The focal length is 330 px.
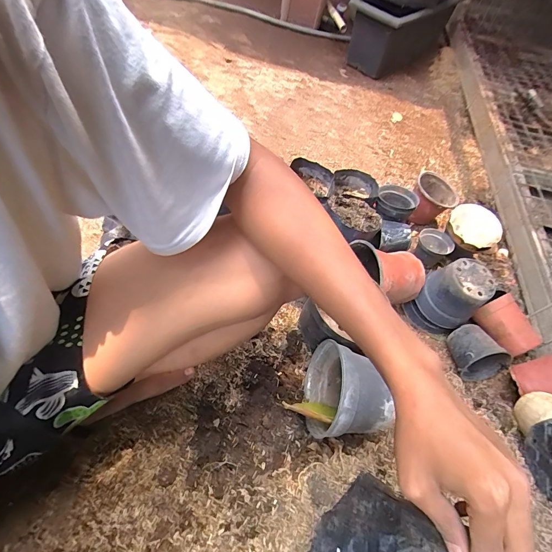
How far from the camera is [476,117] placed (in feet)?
3.439

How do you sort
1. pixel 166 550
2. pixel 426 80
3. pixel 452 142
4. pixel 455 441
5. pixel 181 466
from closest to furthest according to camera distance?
pixel 455 441
pixel 166 550
pixel 181 466
pixel 452 142
pixel 426 80

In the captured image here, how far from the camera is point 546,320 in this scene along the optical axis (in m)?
0.656

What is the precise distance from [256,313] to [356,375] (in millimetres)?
175

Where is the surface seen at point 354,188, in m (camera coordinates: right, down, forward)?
(0.198, -0.218, 0.822)

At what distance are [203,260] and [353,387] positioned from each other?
9.99 inches

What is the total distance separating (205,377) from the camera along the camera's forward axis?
1.773ft

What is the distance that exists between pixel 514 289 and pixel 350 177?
0.451 metres

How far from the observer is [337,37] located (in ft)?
4.942

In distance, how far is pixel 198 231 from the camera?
29.4 centimetres

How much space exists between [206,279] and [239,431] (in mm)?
270

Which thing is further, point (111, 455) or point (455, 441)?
point (111, 455)

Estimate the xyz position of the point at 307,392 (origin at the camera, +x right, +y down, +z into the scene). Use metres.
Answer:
(0.053, 0.193, 0.546)

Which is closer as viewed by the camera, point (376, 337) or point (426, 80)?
point (376, 337)

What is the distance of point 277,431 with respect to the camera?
46.2cm

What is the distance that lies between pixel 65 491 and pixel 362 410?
410mm

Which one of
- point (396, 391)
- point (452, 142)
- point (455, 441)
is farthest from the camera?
point (452, 142)

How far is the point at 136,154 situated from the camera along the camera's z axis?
0.224m

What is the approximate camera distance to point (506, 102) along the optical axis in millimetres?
1024

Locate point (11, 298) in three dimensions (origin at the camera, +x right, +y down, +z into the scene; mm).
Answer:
(-181, 15, 226)

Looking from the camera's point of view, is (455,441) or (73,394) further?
(73,394)

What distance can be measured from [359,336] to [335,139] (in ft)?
3.160

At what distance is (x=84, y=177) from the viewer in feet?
0.825
